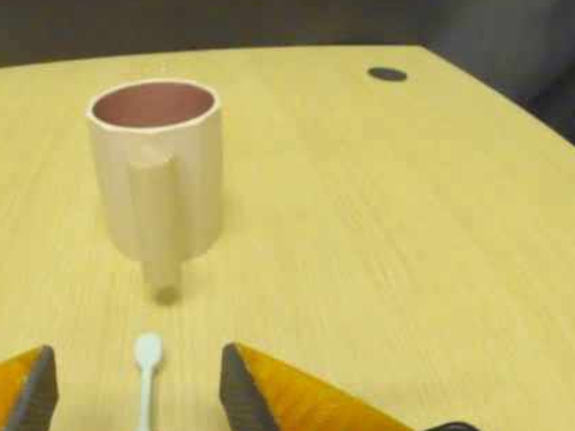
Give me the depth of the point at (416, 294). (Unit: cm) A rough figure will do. 25
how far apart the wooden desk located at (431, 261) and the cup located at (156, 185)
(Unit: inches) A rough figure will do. 7
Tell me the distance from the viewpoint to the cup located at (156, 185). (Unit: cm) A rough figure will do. 19
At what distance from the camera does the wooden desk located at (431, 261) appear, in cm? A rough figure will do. 27
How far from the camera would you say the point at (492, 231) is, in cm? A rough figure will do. 30
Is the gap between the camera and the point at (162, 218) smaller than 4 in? No
